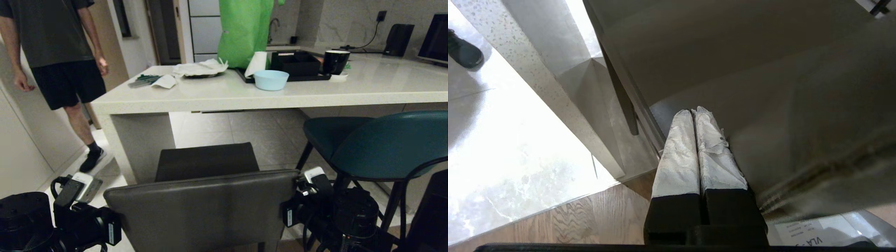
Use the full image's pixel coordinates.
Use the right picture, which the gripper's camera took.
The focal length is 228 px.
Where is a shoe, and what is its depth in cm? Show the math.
Location: (462, 52)
Edge pixels: (455, 61), (468, 42)
Apparent size = sqrt((468 - 455)**2 + (61 - 42)**2) = 23 px
Physical size ~ 10.8 cm
Distance from the camera = focal length * physical size / apparent size = 228 * 10.8 / 23 = 107.1 cm
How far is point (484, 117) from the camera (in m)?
0.94
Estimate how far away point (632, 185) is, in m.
0.82
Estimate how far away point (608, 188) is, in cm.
81.1
